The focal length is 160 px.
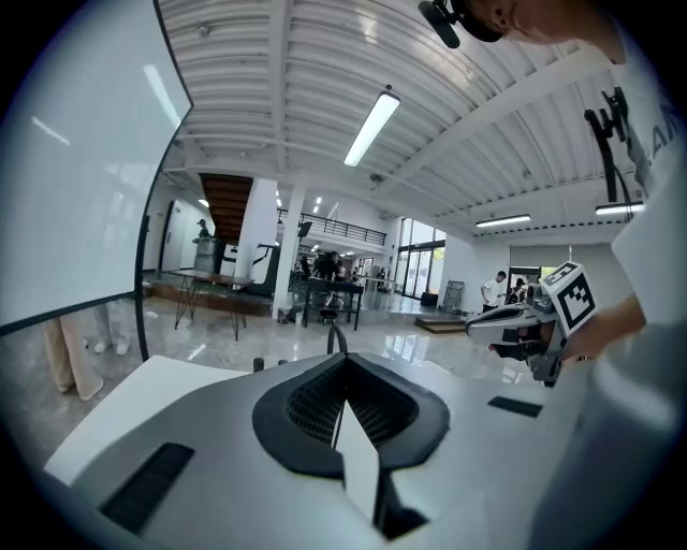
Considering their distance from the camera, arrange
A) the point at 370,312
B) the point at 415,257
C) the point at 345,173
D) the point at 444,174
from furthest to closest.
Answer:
the point at 415,257 → the point at 370,312 → the point at 345,173 → the point at 444,174

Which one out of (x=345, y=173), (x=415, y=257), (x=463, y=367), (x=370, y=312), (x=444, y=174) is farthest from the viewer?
(x=415, y=257)

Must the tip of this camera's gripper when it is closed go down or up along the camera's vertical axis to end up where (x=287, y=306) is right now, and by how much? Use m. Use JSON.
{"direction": "down", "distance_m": 0.533}

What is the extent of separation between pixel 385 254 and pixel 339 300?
9.440 feet

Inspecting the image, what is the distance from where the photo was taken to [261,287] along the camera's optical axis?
123.06 inches

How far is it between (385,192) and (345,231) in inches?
92.74

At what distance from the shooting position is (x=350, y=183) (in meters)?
3.16

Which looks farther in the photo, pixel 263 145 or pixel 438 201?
pixel 438 201

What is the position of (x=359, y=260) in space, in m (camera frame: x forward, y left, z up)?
(5.593, -0.508, 0.469)

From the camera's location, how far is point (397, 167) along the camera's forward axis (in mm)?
2369

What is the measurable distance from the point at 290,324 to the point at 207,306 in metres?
1.64

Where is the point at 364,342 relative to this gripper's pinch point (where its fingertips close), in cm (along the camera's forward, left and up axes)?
(245.1, -32.3, -107.7)

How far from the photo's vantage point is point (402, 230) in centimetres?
532.3

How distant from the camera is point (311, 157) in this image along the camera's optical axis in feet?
8.05

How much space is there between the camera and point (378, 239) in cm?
546.6

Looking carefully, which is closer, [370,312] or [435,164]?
[435,164]

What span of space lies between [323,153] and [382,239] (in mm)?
3875

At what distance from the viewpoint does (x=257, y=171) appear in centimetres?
258.1

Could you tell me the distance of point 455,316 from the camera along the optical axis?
4.44 metres

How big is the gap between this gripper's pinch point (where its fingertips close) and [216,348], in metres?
2.17

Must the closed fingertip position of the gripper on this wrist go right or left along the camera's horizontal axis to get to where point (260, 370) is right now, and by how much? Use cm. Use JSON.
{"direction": "left", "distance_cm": 34.0}

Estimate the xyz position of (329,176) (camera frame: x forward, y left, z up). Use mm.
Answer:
(3016, 314, 1987)

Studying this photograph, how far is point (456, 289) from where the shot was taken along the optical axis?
186.41 inches

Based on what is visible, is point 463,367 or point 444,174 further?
point 444,174

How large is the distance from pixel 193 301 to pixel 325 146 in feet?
11.75

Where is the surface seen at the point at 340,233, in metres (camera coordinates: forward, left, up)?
(5.229, 0.118, 1.326)

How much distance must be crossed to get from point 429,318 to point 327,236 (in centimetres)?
391.7
